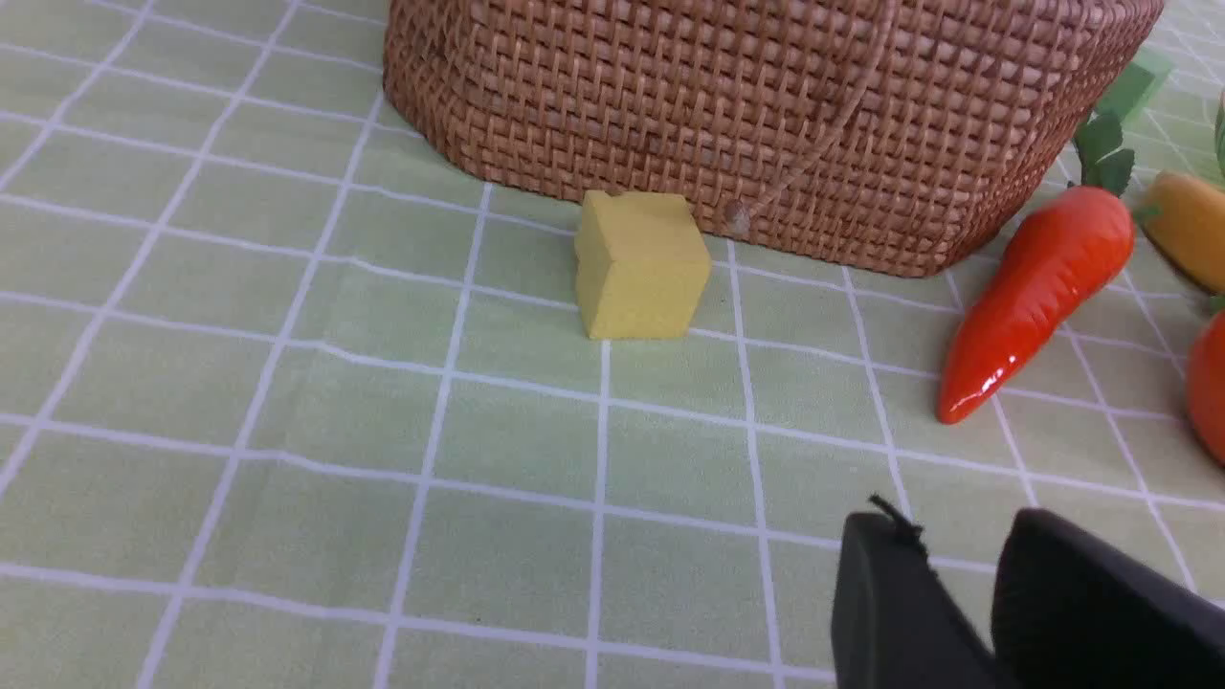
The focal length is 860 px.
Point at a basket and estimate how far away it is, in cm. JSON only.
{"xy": [853, 125], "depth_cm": 28.3}
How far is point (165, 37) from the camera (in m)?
0.339
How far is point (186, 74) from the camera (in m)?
0.327
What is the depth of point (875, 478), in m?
0.275
